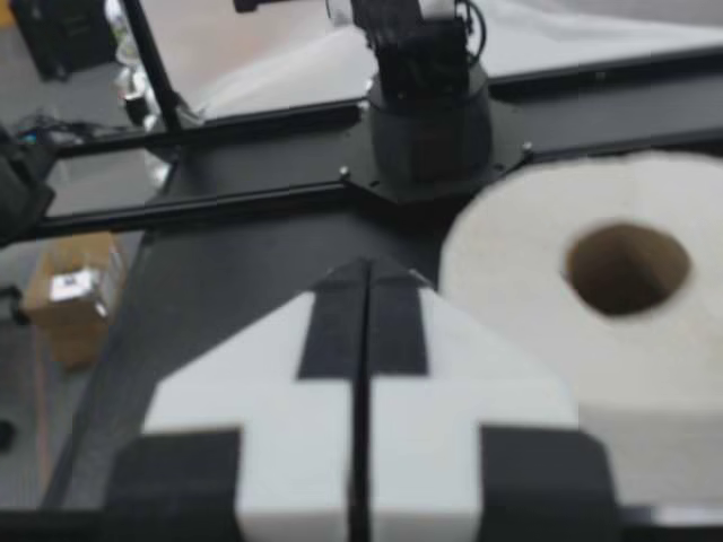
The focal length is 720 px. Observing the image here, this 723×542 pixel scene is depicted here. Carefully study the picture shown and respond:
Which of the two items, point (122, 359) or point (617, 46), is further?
point (617, 46)

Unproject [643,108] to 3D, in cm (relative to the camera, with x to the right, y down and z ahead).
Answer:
(33.4, -20.3, 84.2)

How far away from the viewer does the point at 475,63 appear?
693 millimetres

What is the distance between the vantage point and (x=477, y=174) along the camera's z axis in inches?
28.91

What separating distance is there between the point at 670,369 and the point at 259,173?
0.697 metres

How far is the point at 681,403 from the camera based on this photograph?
8.14 inches

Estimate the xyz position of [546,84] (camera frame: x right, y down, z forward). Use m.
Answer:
(0.239, -0.251, 0.913)

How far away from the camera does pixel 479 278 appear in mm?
261

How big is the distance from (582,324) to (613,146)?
1.977 ft

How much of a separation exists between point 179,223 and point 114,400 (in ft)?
0.845

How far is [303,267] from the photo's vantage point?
0.711 metres

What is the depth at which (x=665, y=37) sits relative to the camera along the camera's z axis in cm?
96.0

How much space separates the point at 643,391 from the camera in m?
0.212

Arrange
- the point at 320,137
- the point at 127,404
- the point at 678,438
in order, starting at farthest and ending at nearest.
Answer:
the point at 320,137 → the point at 127,404 → the point at 678,438

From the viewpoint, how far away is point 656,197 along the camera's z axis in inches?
10.86

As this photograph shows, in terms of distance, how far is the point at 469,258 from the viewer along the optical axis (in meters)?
0.270

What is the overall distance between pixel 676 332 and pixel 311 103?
0.776m

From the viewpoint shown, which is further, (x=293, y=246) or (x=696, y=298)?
(x=293, y=246)

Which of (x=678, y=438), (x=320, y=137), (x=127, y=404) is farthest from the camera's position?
(x=320, y=137)

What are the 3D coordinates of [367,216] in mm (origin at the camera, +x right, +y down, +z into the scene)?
(10, -69, 760)

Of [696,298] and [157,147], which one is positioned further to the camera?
[157,147]

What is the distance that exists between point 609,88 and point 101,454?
0.714 m

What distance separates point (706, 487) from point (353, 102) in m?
0.792
